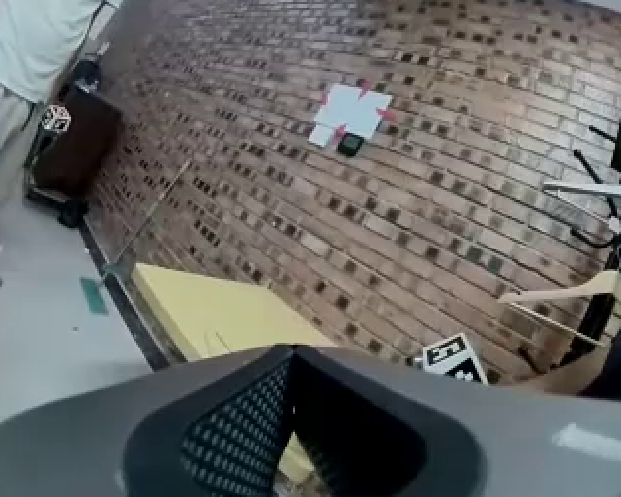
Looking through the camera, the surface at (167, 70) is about 2.051 meters away.
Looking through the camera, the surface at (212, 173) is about 1.515 meters away.
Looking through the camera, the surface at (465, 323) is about 0.897 meters away.
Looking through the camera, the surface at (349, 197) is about 1.144 meters away.
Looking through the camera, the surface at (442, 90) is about 1.038 meters away.
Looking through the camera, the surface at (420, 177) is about 1.033 meters away.
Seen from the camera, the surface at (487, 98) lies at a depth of 0.954 meters.
